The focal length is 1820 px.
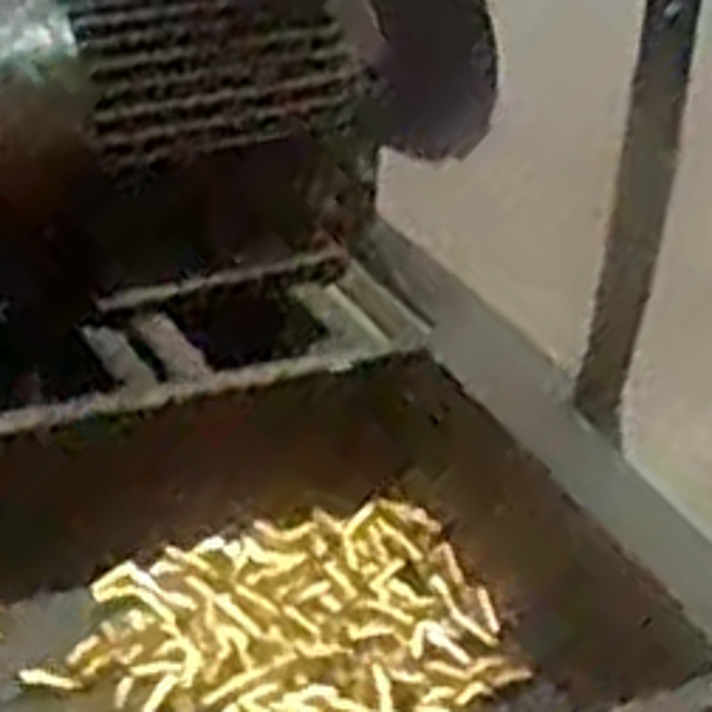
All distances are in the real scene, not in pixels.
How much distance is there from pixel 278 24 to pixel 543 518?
11.86 inches

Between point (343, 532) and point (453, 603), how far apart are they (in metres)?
0.07

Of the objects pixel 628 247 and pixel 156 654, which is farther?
pixel 628 247

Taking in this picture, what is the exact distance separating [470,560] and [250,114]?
10.49 inches

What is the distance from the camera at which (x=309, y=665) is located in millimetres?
856

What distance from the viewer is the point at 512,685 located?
2.842 ft

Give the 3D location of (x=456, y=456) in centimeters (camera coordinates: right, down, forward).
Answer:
(5.1, 5.1, 93.1)

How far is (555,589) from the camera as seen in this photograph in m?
0.93

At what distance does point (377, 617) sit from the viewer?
2.915 feet

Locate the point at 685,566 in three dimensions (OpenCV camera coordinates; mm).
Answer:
(187, 120, 1043)

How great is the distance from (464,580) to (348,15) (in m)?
0.31

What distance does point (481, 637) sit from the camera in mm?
887

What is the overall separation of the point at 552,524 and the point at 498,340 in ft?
0.99

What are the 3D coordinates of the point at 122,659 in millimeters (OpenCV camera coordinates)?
(-111, 144, 857)

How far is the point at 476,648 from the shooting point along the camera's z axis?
88.1 cm

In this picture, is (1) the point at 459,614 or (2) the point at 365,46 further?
(2) the point at 365,46

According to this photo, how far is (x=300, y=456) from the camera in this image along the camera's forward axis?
0.95 metres

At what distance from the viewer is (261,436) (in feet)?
3.10

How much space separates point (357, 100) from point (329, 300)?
0.11 meters

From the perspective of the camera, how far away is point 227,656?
859 mm
